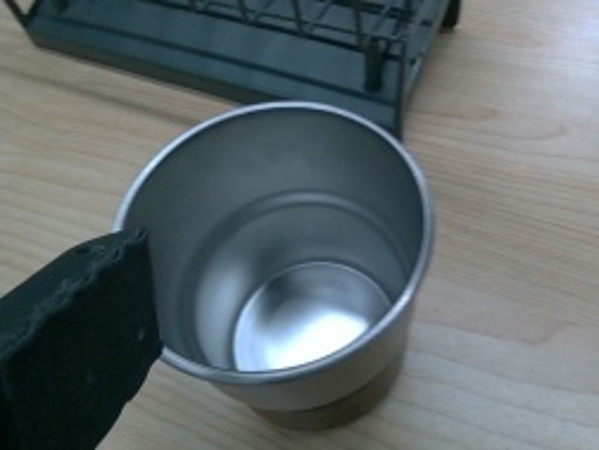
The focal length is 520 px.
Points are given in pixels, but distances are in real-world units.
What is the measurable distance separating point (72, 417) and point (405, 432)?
0.131 metres

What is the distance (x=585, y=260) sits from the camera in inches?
7.64

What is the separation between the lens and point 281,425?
170mm

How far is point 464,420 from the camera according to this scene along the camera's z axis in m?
0.173

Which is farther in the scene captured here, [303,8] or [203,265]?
[303,8]

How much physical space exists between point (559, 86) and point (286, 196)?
0.531 ft

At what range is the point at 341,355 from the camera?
0.107 m

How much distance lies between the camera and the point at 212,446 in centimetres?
18.4

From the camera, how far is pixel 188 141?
0.482ft

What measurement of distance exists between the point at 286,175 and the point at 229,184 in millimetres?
18

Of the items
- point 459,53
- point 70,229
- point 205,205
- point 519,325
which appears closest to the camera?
point 205,205

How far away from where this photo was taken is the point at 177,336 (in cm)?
14.6

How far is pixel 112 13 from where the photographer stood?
0.294m

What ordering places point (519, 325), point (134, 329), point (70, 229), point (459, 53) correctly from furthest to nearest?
point (459, 53)
point (70, 229)
point (519, 325)
point (134, 329)

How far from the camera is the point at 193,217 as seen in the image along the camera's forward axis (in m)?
0.164

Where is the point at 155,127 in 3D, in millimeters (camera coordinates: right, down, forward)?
(-71, -49, 270)

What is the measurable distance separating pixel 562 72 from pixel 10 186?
27.7 centimetres

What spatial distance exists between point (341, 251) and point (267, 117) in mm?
67

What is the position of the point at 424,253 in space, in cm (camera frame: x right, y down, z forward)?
(2.8, 0.6, 11.4)

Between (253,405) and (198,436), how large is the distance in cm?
6.2

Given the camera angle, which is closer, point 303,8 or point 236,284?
point 236,284

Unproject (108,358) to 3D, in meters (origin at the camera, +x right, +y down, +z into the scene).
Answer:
(-0.027, 0.019, 0.077)

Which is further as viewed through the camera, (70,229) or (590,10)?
(590,10)
